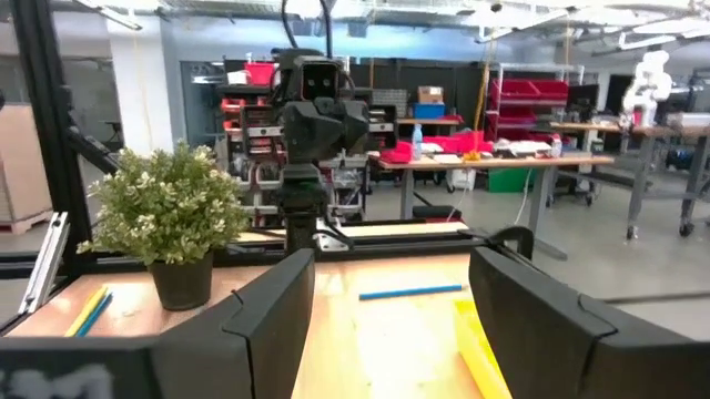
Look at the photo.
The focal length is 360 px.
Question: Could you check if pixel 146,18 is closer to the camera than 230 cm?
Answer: No.

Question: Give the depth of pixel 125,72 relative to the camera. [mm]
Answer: Approx. 4537 mm.

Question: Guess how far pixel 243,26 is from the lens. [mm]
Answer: Approx. 4798 mm.

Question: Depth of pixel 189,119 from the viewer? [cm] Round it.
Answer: Approx. 487 cm.

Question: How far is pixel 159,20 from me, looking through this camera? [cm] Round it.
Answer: Approx. 454 cm.

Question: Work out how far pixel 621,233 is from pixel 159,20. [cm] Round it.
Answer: Approx. 587 cm.

